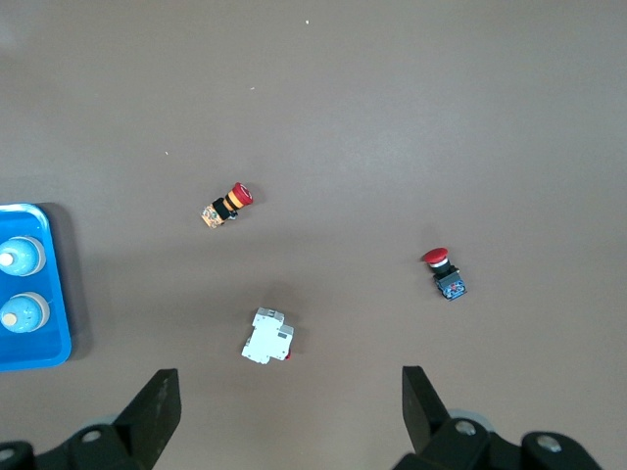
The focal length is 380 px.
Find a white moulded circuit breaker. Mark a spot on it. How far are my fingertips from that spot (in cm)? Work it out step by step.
Where the fingertips would meet: at (290, 374), depth ≈ 16.4 cm
White moulded circuit breaker: at (270, 340), depth ≈ 59.0 cm
Ahead = object depth - fingertip depth = 59.0 - 16.4 = 42.6 cm
Right of the fingertips ≈ -5.9 cm
Down from the fingertips ≈ 10.2 cm
Total distance = sqrt(ahead^2 + right^2 + down^2) = sqrt(42.6^2 + (-5.9)^2 + 10.2^2) = 44.2 cm
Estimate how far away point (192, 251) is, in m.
0.61
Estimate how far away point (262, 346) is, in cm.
59.1
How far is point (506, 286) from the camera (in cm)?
61.1
